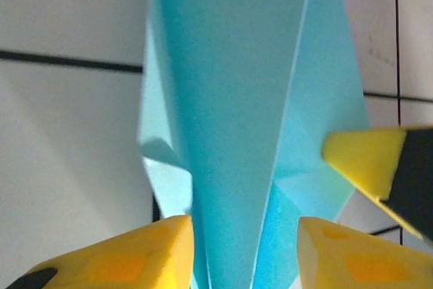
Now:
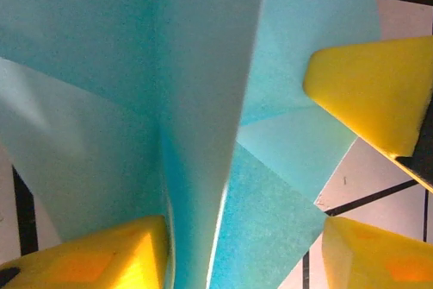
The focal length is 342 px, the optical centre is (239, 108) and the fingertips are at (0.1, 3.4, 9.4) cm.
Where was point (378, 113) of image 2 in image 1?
[367, 173]
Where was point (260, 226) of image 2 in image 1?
[288, 241]
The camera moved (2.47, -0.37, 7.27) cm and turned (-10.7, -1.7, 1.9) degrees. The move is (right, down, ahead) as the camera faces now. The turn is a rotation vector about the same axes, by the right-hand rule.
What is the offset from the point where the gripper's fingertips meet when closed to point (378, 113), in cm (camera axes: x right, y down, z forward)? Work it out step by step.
Same point in image 1: (367, 173)
Lens distortion: small
Without the rotation = (367, 173) rotated by (10.7, 1.7, -1.9) degrees = (378, 104)
Parallax in y = 104 - 113 = -9 px, too small to triangulate
Estimated depth ≈ 9.3 cm
Right of the camera = (x - centre x) · depth / focal length = (378 - 239) · 9.3 / 342 = 3.8 cm
Down from the camera = (y - centre y) · depth / focal length = (113 - 108) · 9.3 / 342 = 0.1 cm
From the fingertips = (right, down, depth) - fingertips = (3.8, 0.1, 9.3) - (0.1, 3.4, 9.4) = (3.7, -3.3, -0.1) cm
If I closed now, would that point be between the fingertips? no
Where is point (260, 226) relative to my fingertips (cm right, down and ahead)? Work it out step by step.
Same point in image 1: (288, 241)
Lens distortion: small
Without the rotation = (288, 241) rotated by (10.7, 1.7, -1.9) degrees = (299, 170)
Parallax in y = 170 - 226 = -56 px
Pixels from centre = 170 - 108 = 62 px
Depth = (focal length · move down - pixels from centre · move ahead) / parallax = (342 · (-0.37) - 62 · 7.27) / (-56) = (-126.54 - 450.74) / (-56) = -577.28 / (-56) = 10.3 cm
Right of the camera = (x - centre x) · depth / focal length = (260 - 239) · 10.3 / 342 = 0.6 cm
Down from the camera = (y - centre y) · depth / focal length = (226 - 108) · 10.3 / 342 = 3.6 cm
From the fingertips = (right, down, depth) - fingertips = (0.6, 3.6, 10.3) - (0.1, 3.4, 9.4) = (0.5, 0.2, 0.9) cm
If I closed now, would that point be between the fingertips? maybe
